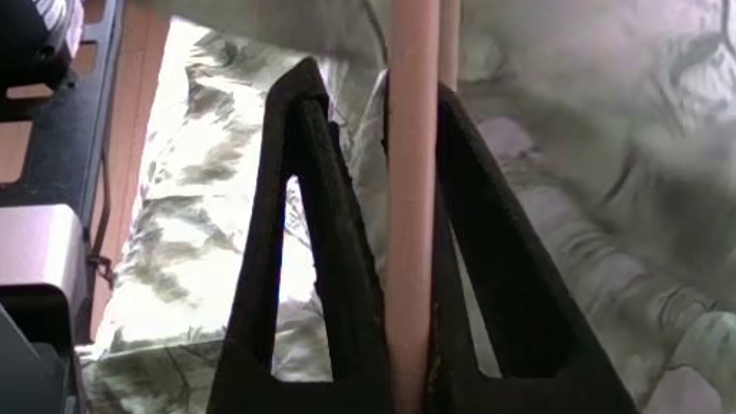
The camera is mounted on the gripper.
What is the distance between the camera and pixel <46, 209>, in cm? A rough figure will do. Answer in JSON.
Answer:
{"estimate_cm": 52}
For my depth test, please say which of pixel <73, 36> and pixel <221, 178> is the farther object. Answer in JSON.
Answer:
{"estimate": "pixel <73, 36>"}
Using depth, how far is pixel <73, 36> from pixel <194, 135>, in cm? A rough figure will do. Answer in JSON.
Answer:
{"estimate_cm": 16}
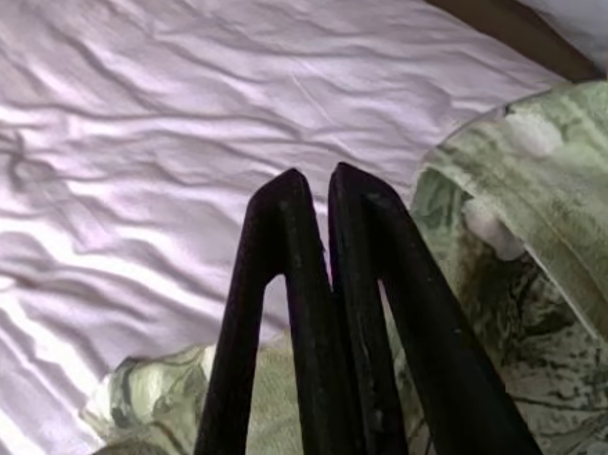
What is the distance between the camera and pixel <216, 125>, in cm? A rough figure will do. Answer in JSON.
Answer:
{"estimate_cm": 80}
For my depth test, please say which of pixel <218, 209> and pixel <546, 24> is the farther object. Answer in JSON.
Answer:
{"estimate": "pixel <546, 24>"}
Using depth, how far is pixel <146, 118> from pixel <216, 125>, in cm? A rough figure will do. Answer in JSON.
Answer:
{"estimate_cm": 6}
